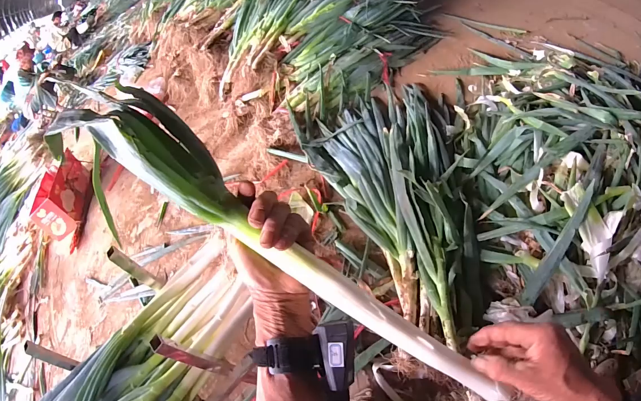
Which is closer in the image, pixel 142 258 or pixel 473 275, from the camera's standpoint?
pixel 473 275

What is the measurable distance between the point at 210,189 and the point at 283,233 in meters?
0.092

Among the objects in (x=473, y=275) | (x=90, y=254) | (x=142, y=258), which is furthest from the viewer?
(x=90, y=254)

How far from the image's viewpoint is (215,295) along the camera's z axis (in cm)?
75.2

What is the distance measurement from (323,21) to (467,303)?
4.272 ft

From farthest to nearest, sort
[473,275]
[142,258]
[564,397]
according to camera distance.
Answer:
[142,258] → [473,275] → [564,397]

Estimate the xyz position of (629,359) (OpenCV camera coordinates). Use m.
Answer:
(0.763, 0.385, 0.543)

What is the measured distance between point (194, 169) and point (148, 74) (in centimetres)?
257.1

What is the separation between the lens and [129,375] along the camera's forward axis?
0.660m

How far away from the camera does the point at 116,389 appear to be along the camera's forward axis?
62.8 cm

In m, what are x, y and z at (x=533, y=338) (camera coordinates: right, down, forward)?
(0.191, 0.124, 0.254)

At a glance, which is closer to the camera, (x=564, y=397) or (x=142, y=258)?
(x=564, y=397)

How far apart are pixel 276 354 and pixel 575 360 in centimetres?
28.4

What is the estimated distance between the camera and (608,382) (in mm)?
197

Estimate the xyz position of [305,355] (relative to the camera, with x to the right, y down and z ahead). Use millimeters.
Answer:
(-20, 153, 325)

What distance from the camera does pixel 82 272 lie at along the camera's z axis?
1.351m

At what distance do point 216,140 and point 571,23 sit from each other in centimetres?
202.8

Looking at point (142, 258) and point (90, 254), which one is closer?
point (142, 258)

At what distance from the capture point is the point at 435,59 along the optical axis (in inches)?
56.15

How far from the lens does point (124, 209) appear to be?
4.894 feet

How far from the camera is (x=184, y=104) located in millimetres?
1757

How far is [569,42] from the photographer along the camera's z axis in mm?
1352

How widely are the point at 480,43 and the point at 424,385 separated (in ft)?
4.929
